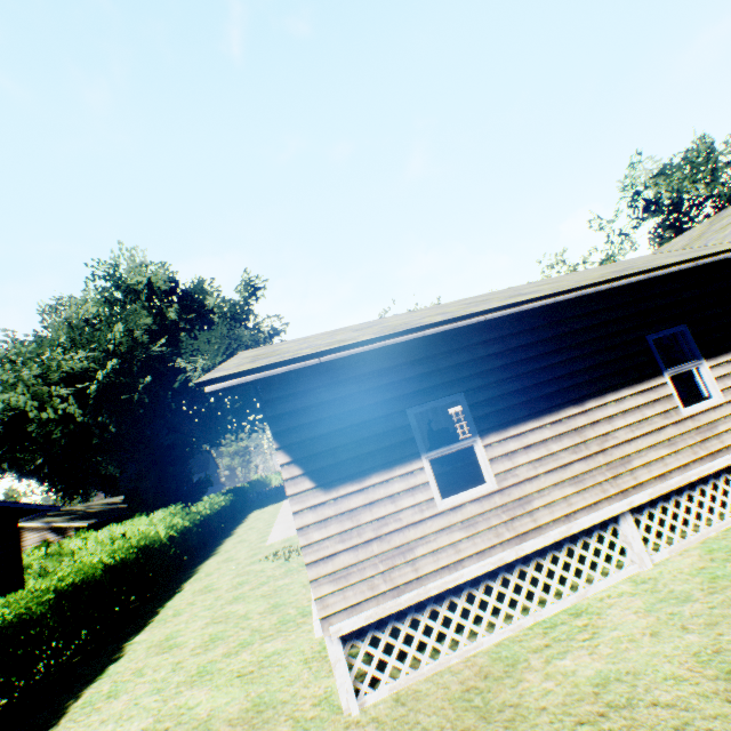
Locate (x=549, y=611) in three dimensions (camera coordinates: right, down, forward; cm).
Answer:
(279, 372, 552)

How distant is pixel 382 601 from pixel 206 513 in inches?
882

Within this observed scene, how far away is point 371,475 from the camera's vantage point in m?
5.51

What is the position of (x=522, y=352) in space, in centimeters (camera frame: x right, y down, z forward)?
(278, -23, 646)

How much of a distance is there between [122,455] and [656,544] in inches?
2525

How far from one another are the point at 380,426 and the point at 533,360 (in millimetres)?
3024

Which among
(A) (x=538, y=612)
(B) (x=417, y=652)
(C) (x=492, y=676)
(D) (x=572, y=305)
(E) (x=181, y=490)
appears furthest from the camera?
(E) (x=181, y=490)

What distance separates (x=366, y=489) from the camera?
5449 mm

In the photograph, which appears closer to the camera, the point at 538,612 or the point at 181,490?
the point at 538,612

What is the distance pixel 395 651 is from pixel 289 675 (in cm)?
231

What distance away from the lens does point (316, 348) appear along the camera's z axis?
497 cm

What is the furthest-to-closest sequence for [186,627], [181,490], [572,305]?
1. [181,490]
2. [186,627]
3. [572,305]

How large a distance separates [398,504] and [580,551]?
3.12 metres

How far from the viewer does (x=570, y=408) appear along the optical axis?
635cm

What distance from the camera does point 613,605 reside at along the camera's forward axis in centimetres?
526

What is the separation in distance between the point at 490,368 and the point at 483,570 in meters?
3.12

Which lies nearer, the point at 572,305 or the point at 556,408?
the point at 556,408

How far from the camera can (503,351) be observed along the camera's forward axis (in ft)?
21.0

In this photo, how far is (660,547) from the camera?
6.09 meters

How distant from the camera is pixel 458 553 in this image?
5.45 meters

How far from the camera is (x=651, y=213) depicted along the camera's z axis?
70.1m

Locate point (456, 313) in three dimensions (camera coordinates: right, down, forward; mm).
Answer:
(1396, -799, 5617)
